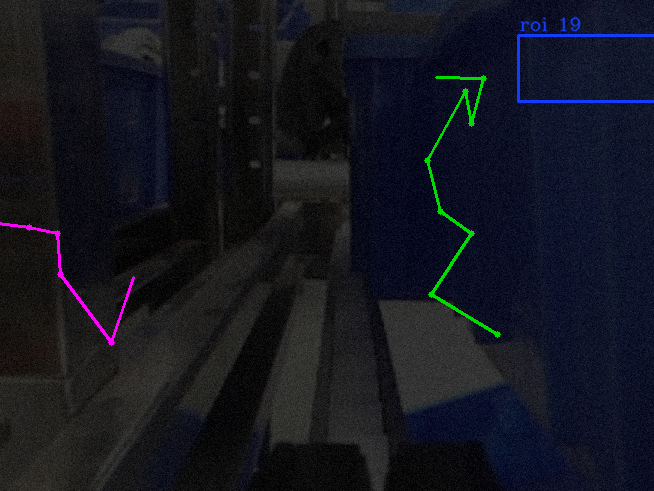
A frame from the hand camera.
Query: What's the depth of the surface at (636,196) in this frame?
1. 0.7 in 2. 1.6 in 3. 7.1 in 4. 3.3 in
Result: 3
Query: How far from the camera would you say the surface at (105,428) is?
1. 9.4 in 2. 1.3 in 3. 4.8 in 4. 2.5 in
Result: 1
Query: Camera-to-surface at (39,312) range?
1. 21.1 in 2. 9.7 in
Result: 2
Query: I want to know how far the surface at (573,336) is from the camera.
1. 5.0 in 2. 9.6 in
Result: 2
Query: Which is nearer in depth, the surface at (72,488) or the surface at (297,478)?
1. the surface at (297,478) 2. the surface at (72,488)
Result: 1
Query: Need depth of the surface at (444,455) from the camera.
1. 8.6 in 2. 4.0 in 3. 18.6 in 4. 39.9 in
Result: 2
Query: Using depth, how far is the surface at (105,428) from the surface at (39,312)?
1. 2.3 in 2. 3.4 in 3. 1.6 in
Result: 3
